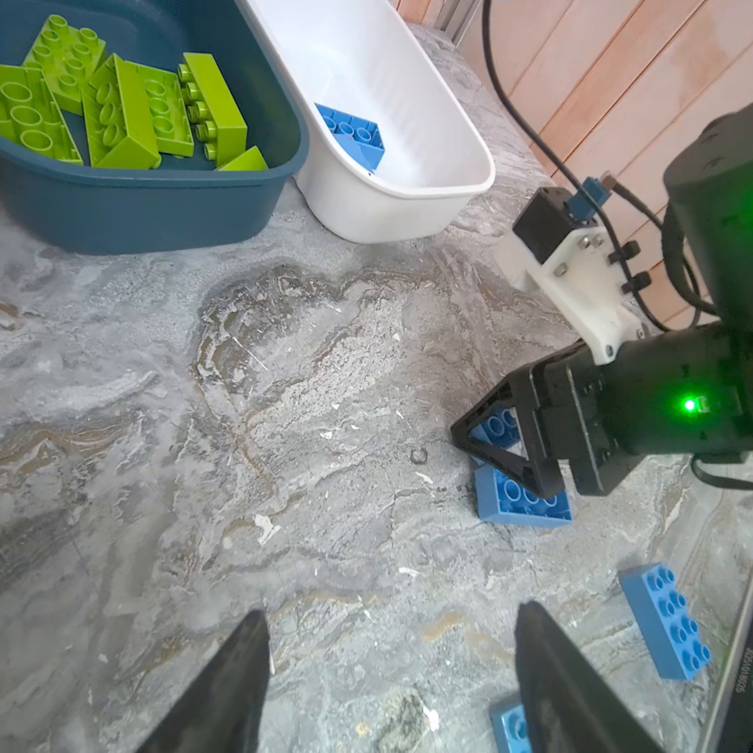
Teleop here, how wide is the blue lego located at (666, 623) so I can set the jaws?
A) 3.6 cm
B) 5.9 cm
A) 3.6 cm
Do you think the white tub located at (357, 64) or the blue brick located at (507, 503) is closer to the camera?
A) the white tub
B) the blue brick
B) the blue brick
